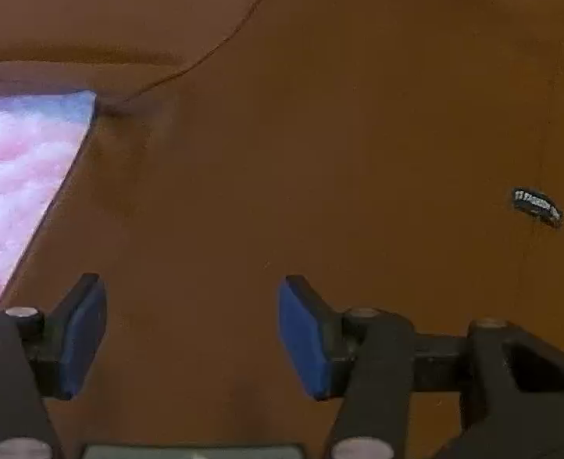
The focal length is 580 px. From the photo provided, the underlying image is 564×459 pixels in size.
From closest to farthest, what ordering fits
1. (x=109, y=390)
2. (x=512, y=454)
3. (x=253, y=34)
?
(x=512, y=454)
(x=109, y=390)
(x=253, y=34)

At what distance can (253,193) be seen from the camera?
25.0cm

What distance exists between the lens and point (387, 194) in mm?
265

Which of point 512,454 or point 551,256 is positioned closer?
point 512,454

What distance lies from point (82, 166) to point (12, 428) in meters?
0.19

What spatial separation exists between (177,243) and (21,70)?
10.9cm

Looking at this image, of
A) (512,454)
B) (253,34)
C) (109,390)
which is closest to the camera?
(512,454)

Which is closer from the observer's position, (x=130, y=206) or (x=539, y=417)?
(x=539, y=417)

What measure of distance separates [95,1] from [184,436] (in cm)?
20.7

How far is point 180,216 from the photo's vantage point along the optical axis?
24.0 cm

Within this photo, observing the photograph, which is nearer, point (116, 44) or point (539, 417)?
point (539, 417)

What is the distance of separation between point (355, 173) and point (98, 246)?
0.12 meters

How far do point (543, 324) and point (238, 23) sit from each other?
21.4cm

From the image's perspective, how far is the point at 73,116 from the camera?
24.8cm

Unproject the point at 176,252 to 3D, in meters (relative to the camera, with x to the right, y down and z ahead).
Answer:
(-0.043, 0.010, 0.235)

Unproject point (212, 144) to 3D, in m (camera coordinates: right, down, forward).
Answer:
(-0.031, -0.038, 0.252)

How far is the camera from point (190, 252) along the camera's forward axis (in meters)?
0.24

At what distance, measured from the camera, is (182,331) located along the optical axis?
22.6 cm

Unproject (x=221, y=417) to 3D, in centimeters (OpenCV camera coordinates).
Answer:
(-2.2, 7.4, 21.9)

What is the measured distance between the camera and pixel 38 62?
24.1cm

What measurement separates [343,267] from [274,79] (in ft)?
0.31

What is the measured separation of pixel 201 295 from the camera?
23.2 cm

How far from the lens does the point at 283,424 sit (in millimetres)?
223
